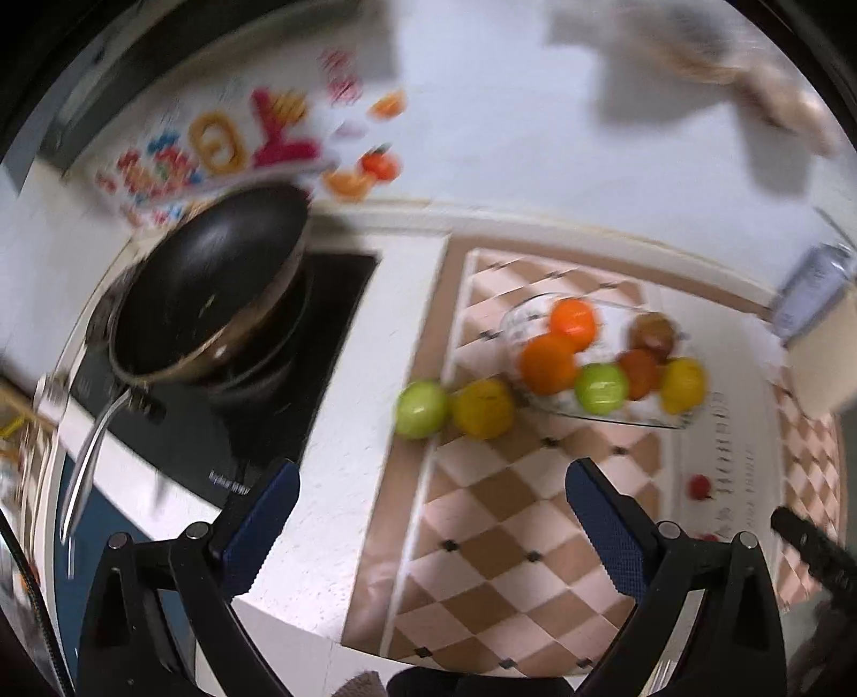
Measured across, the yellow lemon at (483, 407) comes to 5.7 centimetres.
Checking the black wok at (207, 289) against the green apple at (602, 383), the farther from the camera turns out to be the black wok.
